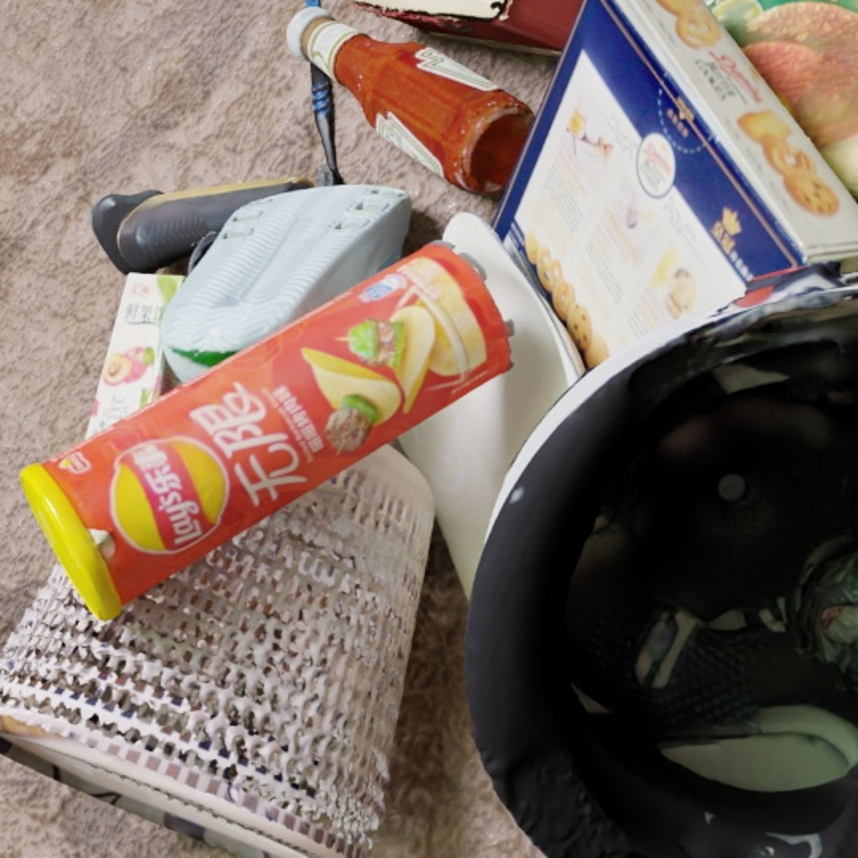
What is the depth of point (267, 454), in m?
0.595
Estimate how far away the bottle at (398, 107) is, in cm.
86.1
